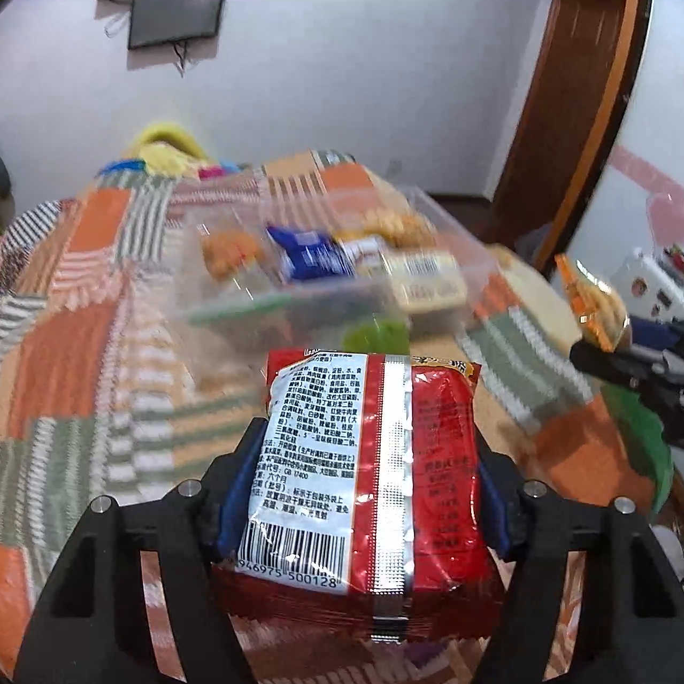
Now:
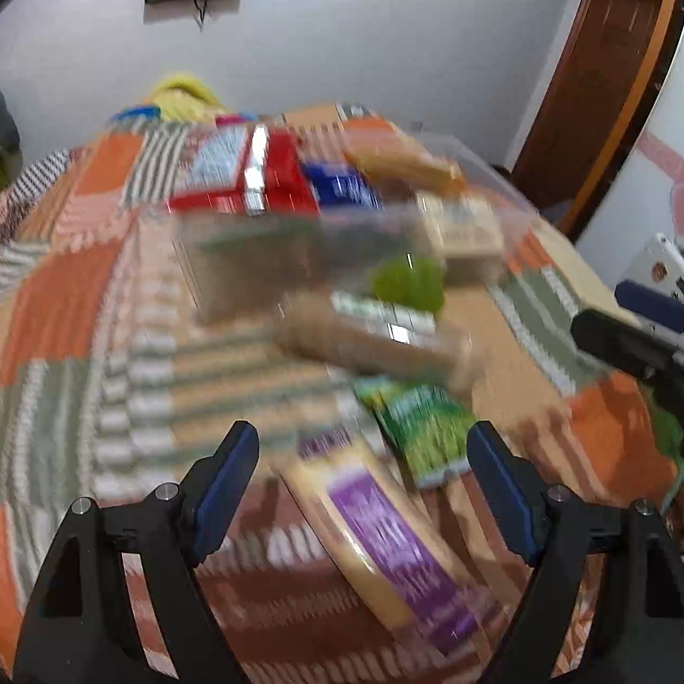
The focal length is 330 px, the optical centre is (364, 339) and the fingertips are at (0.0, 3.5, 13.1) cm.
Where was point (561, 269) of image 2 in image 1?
[529, 308]
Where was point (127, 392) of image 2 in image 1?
[131, 449]
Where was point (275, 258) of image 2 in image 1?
[257, 329]
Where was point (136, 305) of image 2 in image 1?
[133, 367]
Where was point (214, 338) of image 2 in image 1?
[206, 400]
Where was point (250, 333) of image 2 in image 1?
[238, 396]
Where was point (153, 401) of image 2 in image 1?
[155, 457]
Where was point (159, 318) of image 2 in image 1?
[156, 380]
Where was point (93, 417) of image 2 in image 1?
[101, 471]
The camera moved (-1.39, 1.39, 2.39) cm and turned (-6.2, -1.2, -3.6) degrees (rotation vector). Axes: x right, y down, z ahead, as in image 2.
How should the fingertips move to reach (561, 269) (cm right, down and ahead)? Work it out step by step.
Match in image 1: (529, 308)
Lens distortion: too large to triangulate
Depth ≈ 27.7 cm
Right of the camera ≈ 19.4 cm
Down from the camera ≈ -6.8 cm
From the fingertips = (right, down, depth) - fingertips = (19.4, -6.8, 27.7) - (0.0, 3.5, 13.1) = (19.4, -10.3, 14.6) cm
Would closing now pinch that exact spot? no
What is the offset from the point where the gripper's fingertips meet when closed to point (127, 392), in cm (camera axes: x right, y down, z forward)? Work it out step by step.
Match in image 1: (131, 449)
Lens distortion: too large to triangulate
Depth ≈ 18.0 cm
Right of the camera ≈ -16.2 cm
Down from the camera ≈ 3.7 cm
From the fingertips = (right, down, depth) - fingertips = (-16.2, 3.7, 18.0) - (0.0, 3.5, 13.1) = (-16.2, 0.2, 4.9) cm
Would closing now pinch that exact spot? no
